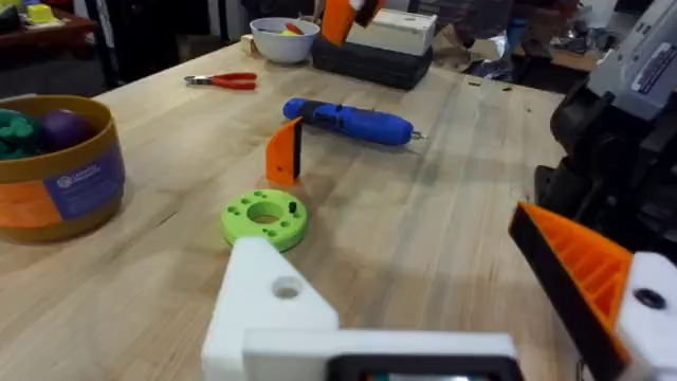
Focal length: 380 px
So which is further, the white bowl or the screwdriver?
white bowl
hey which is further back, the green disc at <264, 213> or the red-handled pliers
red-handled pliers
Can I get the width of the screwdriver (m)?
0.045
